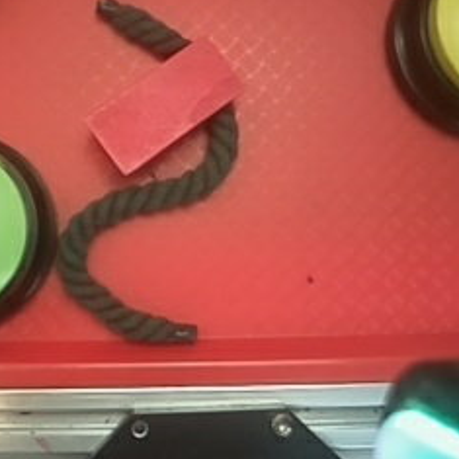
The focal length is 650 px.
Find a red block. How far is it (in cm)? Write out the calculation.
Pixel: (165, 108)
Edge pixels: (104, 151), (228, 59)
Apparent span = √((228 - 104)² + (151 - 59)²) = 154 px
Physical span ≈ 6.7 cm
Depth = focal length · physical span / apparent span = 650 · 6.7 / 154 = 28.3 cm
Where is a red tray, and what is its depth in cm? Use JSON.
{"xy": [340, 284], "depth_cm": 29.0}
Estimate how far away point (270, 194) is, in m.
0.291
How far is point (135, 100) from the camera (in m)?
0.270
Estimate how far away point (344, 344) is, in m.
0.286
